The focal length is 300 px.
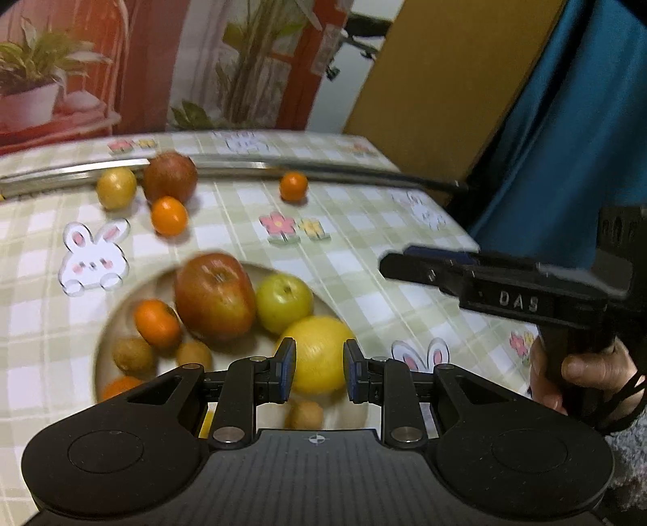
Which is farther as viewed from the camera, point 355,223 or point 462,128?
point 462,128

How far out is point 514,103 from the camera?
1.510ft

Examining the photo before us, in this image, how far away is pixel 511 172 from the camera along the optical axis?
20.52 inches

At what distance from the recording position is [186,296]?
176 mm

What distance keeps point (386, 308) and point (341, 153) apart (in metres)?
0.341

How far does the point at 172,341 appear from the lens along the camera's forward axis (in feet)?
0.583

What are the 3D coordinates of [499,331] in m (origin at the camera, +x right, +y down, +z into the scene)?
(0.229, 0.076, 0.325)

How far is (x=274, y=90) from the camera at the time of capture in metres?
0.612

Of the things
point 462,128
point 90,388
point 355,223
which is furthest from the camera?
point 462,128

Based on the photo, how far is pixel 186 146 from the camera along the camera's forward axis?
37.8 cm

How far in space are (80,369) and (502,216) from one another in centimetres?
71.6

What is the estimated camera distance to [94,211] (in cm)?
24.5

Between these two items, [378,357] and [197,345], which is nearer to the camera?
[197,345]

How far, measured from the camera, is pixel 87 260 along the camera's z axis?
208 mm

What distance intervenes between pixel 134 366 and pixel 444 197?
2.156 feet

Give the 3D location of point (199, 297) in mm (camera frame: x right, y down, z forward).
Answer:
(-72, 16, 174)

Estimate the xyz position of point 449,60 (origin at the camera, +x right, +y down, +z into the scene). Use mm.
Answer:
(267, -428, 456)

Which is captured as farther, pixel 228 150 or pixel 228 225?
pixel 228 150

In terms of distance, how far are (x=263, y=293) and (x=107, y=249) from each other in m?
0.158

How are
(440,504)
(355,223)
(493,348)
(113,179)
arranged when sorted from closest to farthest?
(440,504) → (113,179) → (493,348) → (355,223)

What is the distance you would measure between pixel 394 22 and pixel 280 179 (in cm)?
46.1

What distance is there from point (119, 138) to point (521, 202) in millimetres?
727

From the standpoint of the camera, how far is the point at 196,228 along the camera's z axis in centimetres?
28.0
